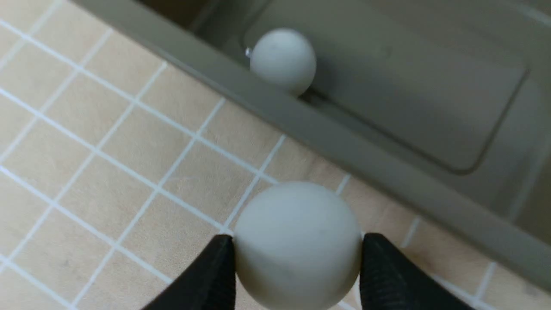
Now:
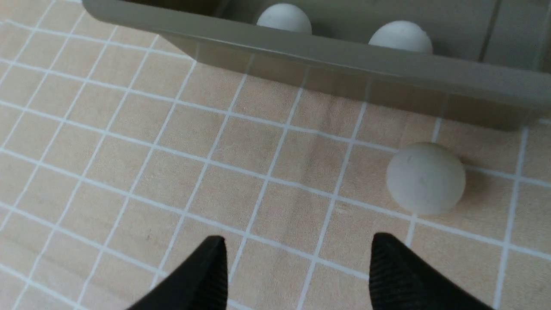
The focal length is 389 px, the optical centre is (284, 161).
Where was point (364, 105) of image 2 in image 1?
[347, 175]
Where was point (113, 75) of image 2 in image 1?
[64, 43]
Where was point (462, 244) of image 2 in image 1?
out of view
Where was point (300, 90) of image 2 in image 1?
[284, 136]
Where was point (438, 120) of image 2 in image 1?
[417, 216]
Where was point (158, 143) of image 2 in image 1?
[102, 148]
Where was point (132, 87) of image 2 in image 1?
[85, 65]
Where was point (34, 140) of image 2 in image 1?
out of view
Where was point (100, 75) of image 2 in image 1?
[47, 36]
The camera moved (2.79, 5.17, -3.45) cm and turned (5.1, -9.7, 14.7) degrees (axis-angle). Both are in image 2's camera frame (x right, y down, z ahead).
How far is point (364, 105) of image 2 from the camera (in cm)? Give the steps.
Same point in image 1: (347, 175)
Lens distortion: small
With the camera's turn undone = (347, 175) rotated by (-5.1, 9.7, -14.7) degrees = (423, 185)
Shift in y = 185 − 105 = 80 px
Pixels from centre = 185 − 161 = 24 px
Depth = (focal length × move down − pixels from centre × move ahead) ÷ shift = (389 × 5.17 − 24 × (-3.45)) ÷ 80 = (2011.13 − (-82.8)) ÷ 80 = 2093.93 ÷ 80 = 26.2 cm
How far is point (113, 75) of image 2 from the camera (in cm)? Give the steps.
Same point in image 1: (64, 43)
Lens distortion: small
With the camera's turn undone = (64, 43) rotated by (-5.1, 9.7, -14.7) degrees = (130, 133)
Shift in y = 133 − 75 = 58 px
Pixels from centre = 133 − 161 = -28 px
Depth = (focal length × move down − pixels from centre × move ahead) ÷ shift = (389 × 5.17 − (-28) × (-3.45)) ÷ 58 = (2011.13 − 96.6) ÷ 58 = 1914.53 ÷ 58 = 33.0 cm
